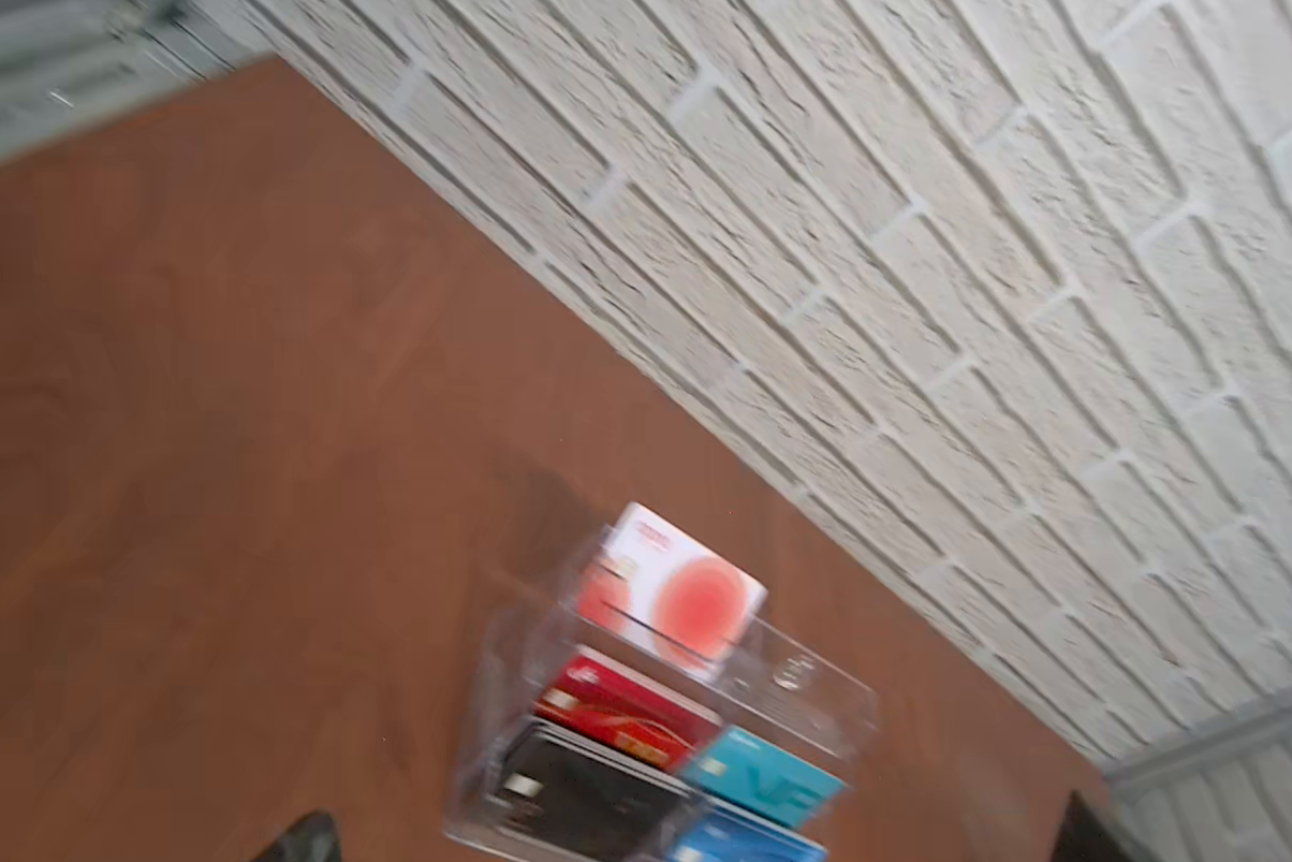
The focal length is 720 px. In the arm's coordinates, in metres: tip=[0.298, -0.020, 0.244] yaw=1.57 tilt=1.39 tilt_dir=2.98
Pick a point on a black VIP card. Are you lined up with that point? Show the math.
Black VIP card: pixel (587, 798)
Where the gripper would land if lowered straight down: below the picture
Error right in the picture ≈ 0.114 m
Error up in the picture ≈ 0.105 m
Picture right, in the arm's axes = (cos(yaw), sin(yaw)) = (cos(1.57), sin(1.57)) = (0.001, 1.000)
Picture up, in the arm's axes = (-sin(yaw), cos(yaw)) = (-1.000, 0.001)
Move = error right × picture right + error up × picture up = 0.114 × (0.001, 1.000) + 0.105 × (-1.000, 0.001) = (-0.105, 0.114) m
Target = tip + move = (0.298, -0.020) + (-0.105, 0.114) = (0.193, 0.094) m
Length of the move = √((-0.105)² + 0.114²) = 0.155 m
Lined up (within 0.02 m)? 0.155 ≥ 0.02, so no
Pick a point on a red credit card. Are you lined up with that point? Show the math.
Red credit card: pixel (602, 700)
Where the gripper would land if lowered straight down: below the picture
Error right in the picture ≈ 0.100 m
Error up in the picture ≈ 0.133 m
Picture right, in the arm's axes = (cos(yaw), sin(yaw)) = (cos(1.57), sin(1.57)) = (0.001, 1.000)
Picture up, in the arm's axes = (-sin(yaw), cos(yaw)) = (-1.000, 0.001)
Move = error right × picture right + error up × picture up = 0.100 × (0.001, 1.000) + 0.133 × (-1.000, 0.001) = (-0.133, 0.100) m
Target = tip + move = (0.298, -0.020) + (-0.133, 0.100) = (0.165, 0.080) m
Length of the move = √((-0.133)² + 0.100²) = 0.166 m
Lined up (within 0.02 m)? 0.166 ≥ 0.02, so no
